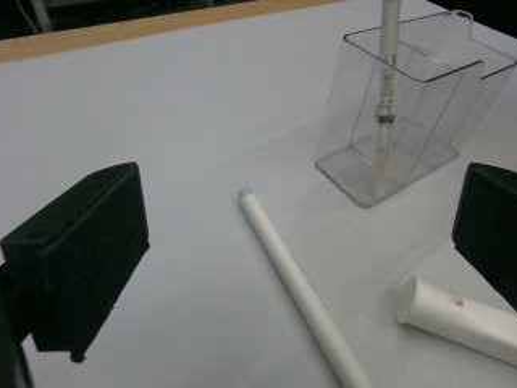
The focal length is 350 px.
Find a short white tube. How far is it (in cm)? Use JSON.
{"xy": [454, 317], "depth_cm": 17.9}
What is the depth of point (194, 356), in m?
0.17
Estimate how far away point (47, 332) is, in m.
0.06
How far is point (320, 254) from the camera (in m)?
0.22
